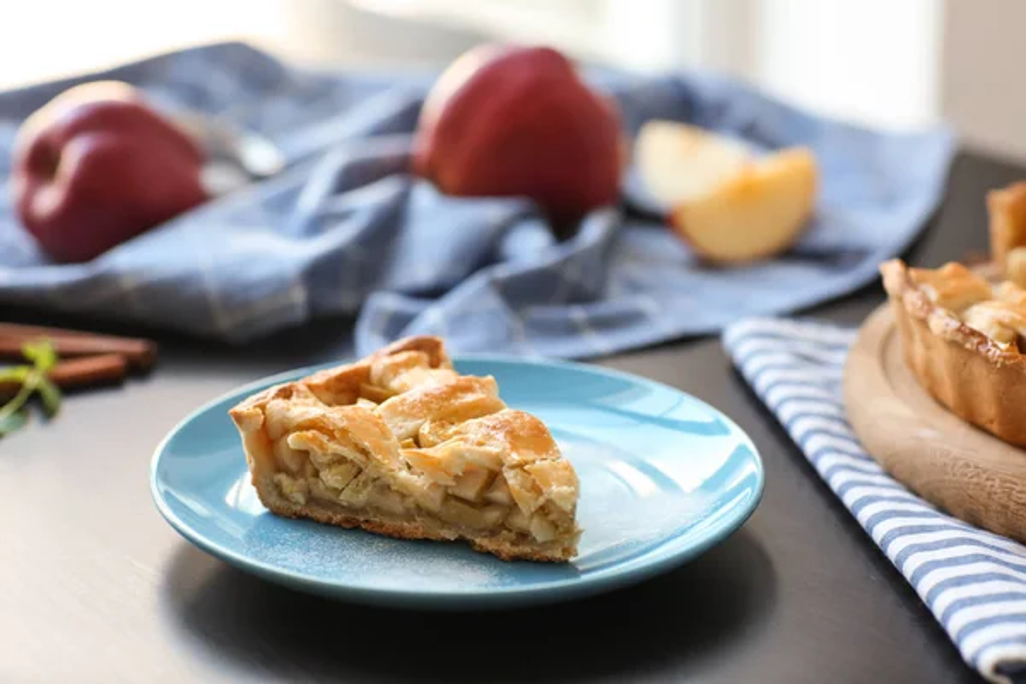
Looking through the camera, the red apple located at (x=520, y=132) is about 978 mm away.
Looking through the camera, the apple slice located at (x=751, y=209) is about 974 mm away.
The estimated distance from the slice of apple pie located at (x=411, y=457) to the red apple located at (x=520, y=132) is 369 mm.
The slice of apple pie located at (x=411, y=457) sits 633 mm from the camera.
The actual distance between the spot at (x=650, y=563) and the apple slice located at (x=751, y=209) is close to 405 mm.
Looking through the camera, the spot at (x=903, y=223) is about 999 mm away.
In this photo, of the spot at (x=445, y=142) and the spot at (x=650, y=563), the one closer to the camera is the spot at (x=650, y=563).
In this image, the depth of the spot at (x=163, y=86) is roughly 1155 mm.
